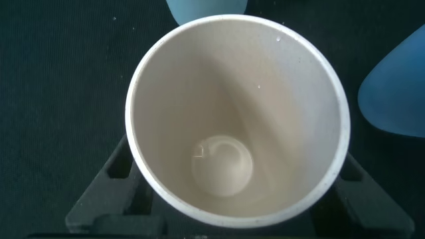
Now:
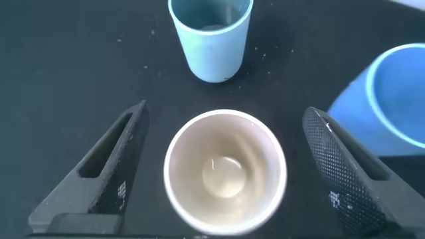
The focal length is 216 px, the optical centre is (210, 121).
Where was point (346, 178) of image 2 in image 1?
on the gripper
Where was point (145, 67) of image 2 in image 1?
[111, 18]
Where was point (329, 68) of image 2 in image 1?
[370, 15]
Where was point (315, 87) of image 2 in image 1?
[348, 43]
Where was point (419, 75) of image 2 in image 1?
out of view
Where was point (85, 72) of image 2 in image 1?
[30, 26]
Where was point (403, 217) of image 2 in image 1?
on the gripper
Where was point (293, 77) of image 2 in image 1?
[318, 29]
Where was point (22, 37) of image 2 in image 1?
out of view
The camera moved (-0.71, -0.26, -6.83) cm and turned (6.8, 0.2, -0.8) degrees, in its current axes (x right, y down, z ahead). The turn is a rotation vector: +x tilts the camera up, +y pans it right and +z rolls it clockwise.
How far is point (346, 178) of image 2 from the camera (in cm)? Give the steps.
Match in image 1: it moves with the camera, so can't triangulate
Depth ≈ 8.5 cm
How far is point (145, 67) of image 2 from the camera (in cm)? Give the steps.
Match in image 1: (111, 18)
Lens distortion: small
Corrected for the turn = (111, 18) rotated by (-6.8, -0.2, 0.8) degrees = (116, 46)
Disparity in x = 116 - 145 = -29 px
Pixels from centre = 116 - 210 = -94 px
Depth = (focal length · move right - pixels from centre · move ahead) / disparity = (216 · (-0.71) - (-94) · (-6.83)) / (-29) = (-153.36 - 642.02) / (-29) = -795.38 / (-29) = 27.4 cm
